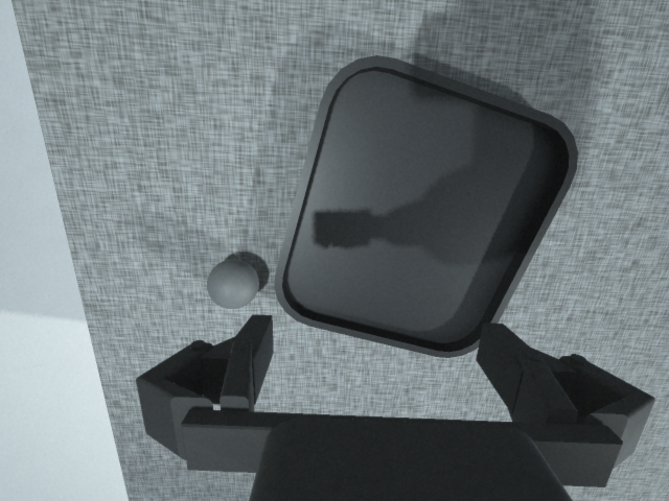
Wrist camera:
In the left-right direction, how far is the tray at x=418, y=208 from the fingers, in millimeters?
right: 47
In the left-right direction, how far is the point at x=390, y=41 from the fingers, in millimeters?
right: 18
In the left-right direction, how far is the ball from the fingers, in millimeters?
left: 96
In the left-right direction, how far is the point at x=345, y=162 from the fingers, in millimeters?
left: 12
In the left-right direction, how far is the point at x=392, y=260 from the fingers, in millimeters?
right: 28
Along the gripper's pointing direction, how far is the fingertip plane from the ball, in millimeters? Leave out the unit.
93
Per the end effector's camera, does it need to go up or down to point at the point at x=345, y=162?
up
